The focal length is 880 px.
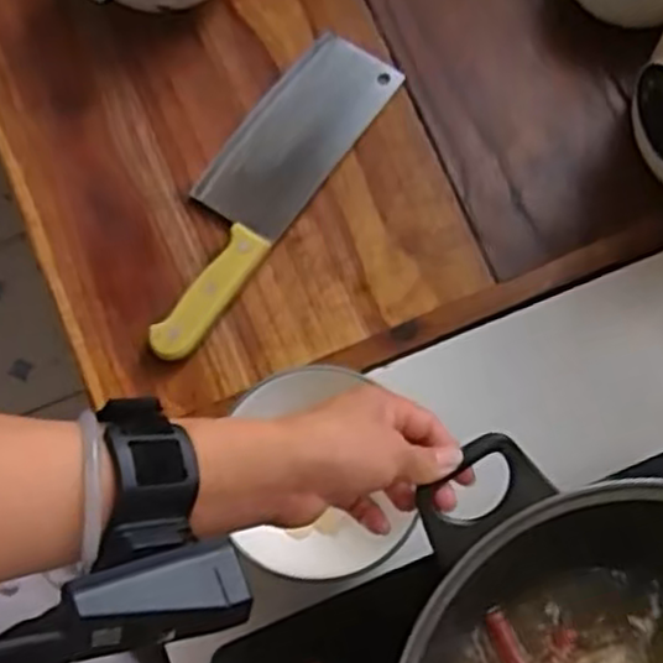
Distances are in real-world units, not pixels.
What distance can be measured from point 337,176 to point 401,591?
1.062 feet

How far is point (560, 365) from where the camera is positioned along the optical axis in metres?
0.836

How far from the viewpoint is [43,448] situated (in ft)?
1.107

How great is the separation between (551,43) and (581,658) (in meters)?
0.474

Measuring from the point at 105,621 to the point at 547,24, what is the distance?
0.592 m

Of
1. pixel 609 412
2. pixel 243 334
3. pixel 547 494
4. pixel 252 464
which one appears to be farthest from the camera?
pixel 609 412

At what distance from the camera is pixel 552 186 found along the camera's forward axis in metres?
0.675

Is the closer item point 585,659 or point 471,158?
point 585,659

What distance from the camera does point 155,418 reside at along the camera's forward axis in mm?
360

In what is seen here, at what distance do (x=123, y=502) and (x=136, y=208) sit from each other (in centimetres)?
37.5

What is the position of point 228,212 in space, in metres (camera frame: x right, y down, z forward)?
(-0.077, -0.089, 0.671)

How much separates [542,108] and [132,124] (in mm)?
320

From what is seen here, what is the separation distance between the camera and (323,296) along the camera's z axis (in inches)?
25.81

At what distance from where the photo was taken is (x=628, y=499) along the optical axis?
1.471ft

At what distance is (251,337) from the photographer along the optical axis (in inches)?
25.59

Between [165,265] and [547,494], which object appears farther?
[165,265]

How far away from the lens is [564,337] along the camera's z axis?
0.828 meters

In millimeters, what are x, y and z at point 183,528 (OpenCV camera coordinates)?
(-62, 83, 367)

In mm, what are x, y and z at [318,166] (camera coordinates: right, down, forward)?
(-10, -126, 685)

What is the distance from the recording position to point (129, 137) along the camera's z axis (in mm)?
699

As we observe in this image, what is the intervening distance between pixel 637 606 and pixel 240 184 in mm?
407

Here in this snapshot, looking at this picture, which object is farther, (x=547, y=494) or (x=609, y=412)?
(x=609, y=412)

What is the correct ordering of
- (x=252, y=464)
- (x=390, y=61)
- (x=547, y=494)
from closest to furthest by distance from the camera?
(x=252, y=464) → (x=547, y=494) → (x=390, y=61)
